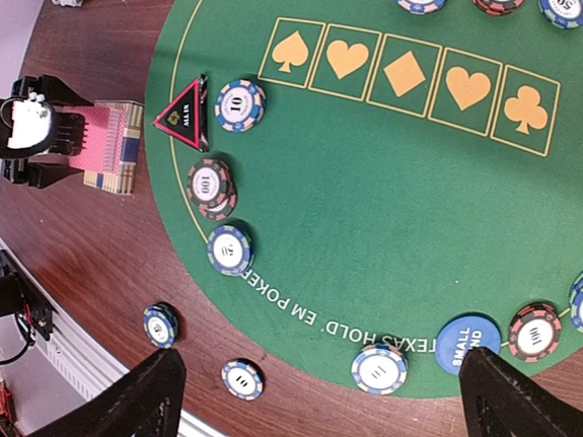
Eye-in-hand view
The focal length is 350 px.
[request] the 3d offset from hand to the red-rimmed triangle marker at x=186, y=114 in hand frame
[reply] Left 11.4 cm, up 3.7 cm and forward 21.4 cm
